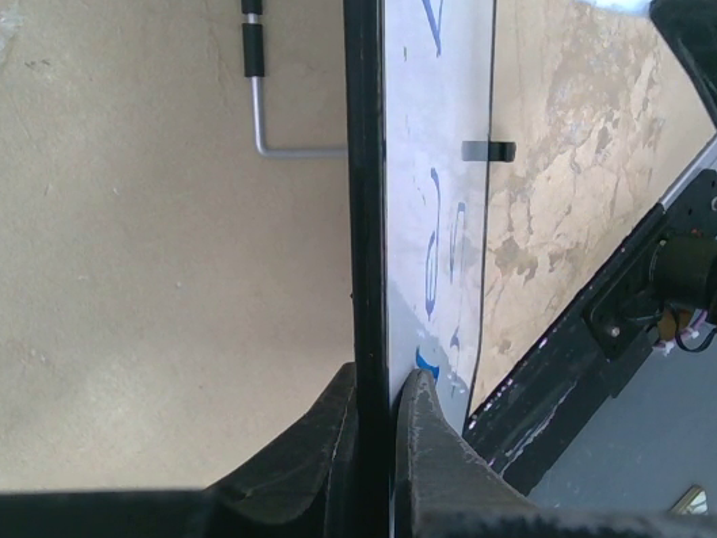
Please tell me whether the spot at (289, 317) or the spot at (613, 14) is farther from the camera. the spot at (613, 14)
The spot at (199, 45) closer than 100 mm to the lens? no
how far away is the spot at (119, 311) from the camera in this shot 313 mm
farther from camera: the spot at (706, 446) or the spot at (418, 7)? the spot at (706, 446)
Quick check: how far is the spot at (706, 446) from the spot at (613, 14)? 515 mm
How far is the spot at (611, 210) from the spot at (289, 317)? 298 mm
